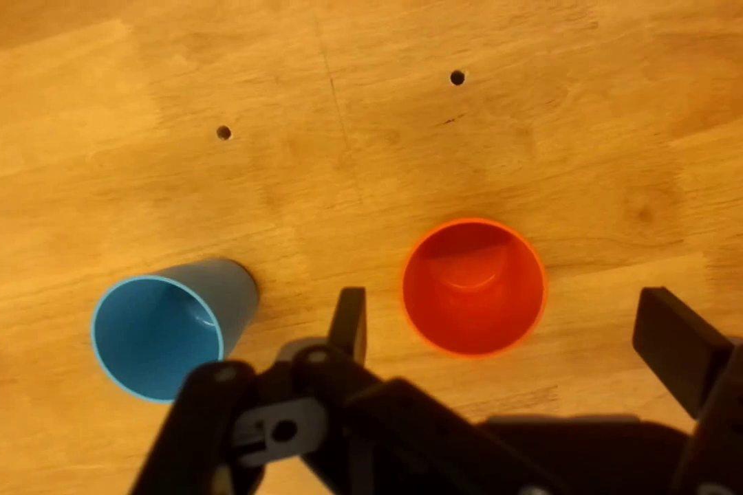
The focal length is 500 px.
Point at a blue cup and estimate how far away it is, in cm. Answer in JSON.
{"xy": [157, 336], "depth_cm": 33.8}
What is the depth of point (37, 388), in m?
0.402
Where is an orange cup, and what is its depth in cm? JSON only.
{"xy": [473, 292], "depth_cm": 34.9}
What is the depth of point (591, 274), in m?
0.343
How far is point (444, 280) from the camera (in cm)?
35.2
